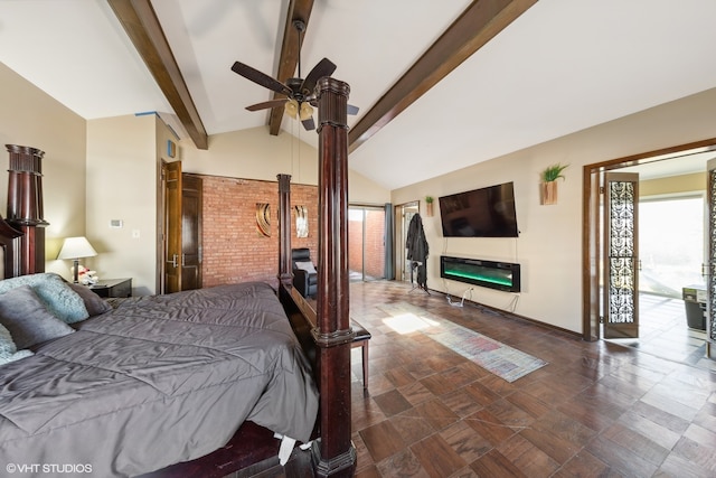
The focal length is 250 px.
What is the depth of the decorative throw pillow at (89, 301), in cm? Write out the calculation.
Edges: (68, 282), (92, 317)
True size ≈ 32.7 cm
Apparent size = √((92 − 68)² + (317 − 282)²) = 42 px
Distance from the camera = focal length × true size ÷ apparent size = 250 × 32.7 ÷ 42 = 194.6 cm
